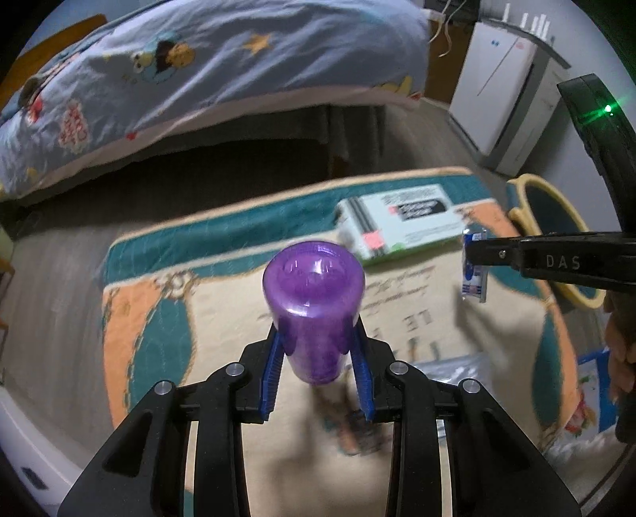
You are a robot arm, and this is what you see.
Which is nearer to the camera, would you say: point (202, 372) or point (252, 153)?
point (202, 372)
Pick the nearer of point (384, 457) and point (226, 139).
point (384, 457)
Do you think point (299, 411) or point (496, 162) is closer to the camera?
point (299, 411)
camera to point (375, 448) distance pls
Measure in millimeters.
146 mm
